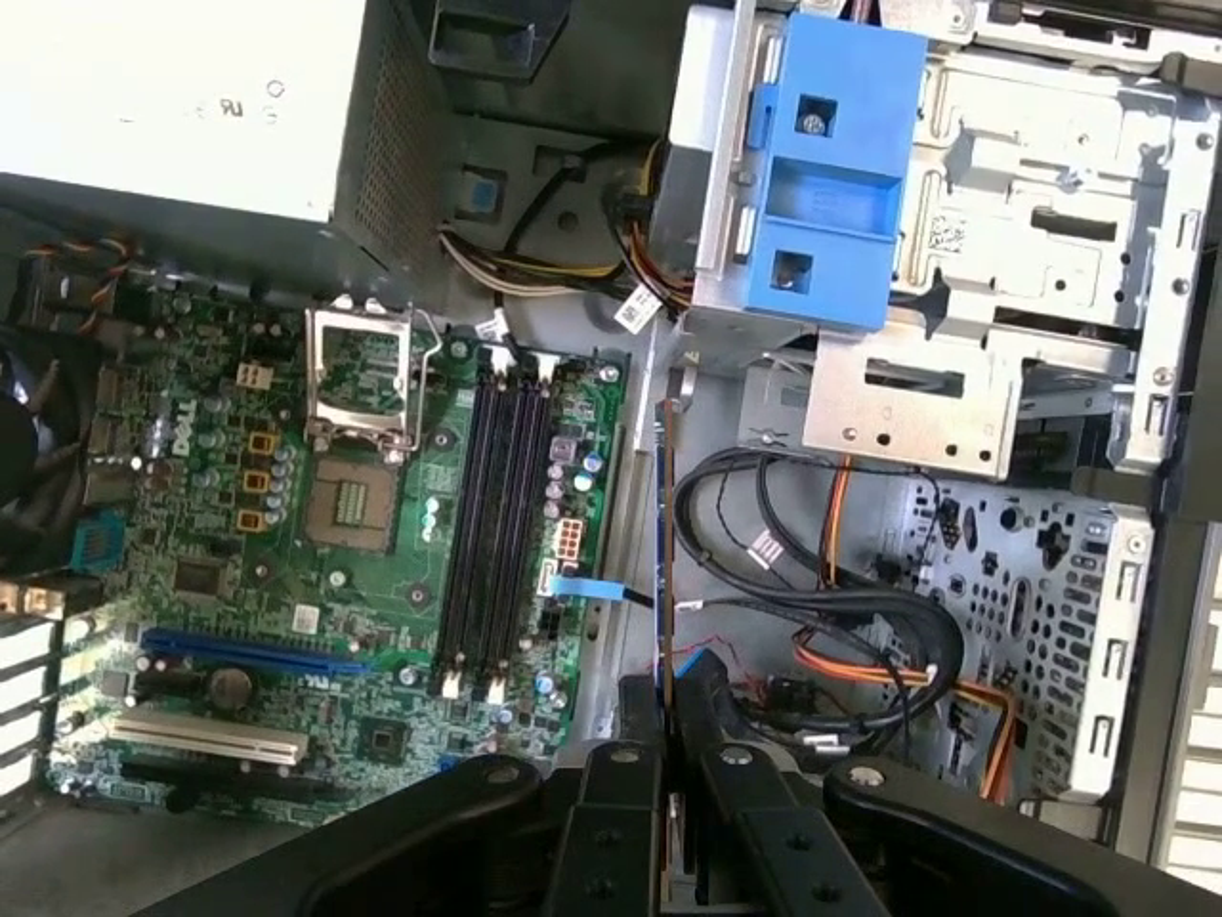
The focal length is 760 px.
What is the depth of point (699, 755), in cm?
11.2
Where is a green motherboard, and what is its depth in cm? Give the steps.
Pixel: (277, 545)
Edges: (125, 543), (582, 608)
Size in the image = sqrt((582 - 125)^2 + (608 - 543)^2) = 462 px
True size: about 21.9 cm
Depth = focal length * true size / size in the image = 760 * 21.9 / 462 = 36.0 cm
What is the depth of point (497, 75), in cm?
21.7
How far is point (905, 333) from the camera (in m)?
0.215
